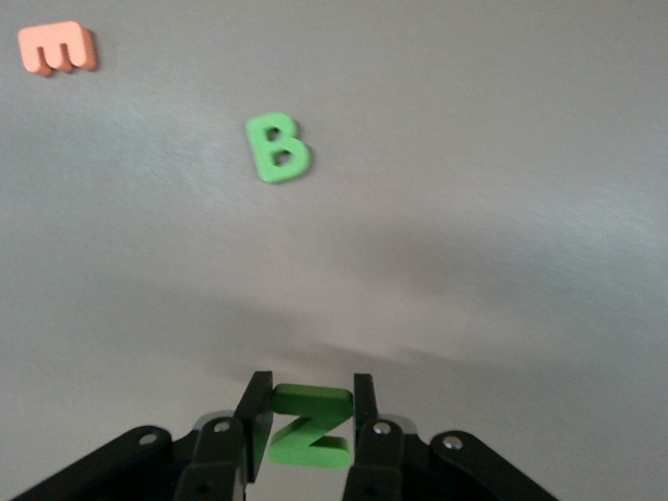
**Question:** Which object has the greater depth, the spot at (601, 147) or the spot at (51, 454)? Answer in a sentence.
**Answer:** It would be the spot at (51, 454).

**Question:** Could you estimate how far the spot at (360, 36) is from the camera? Tell me briefly.
**Answer:** Around 192 mm.

**Question:** What's the straight distance from the spot at (542, 90) over to the spot at (551, 182)? Tell me briefly.
**Answer:** Approximately 44 mm.

**Question:** I'm wondering how far the spot at (220, 162) is from the spot at (51, 454). Answer in a sentence.
**Answer:** They're about 191 mm apart.

**Question:** Depth estimate for the spot at (542, 90), please. Answer in a sentence.
**Answer:** The camera is 191 mm from the spot at (542, 90).

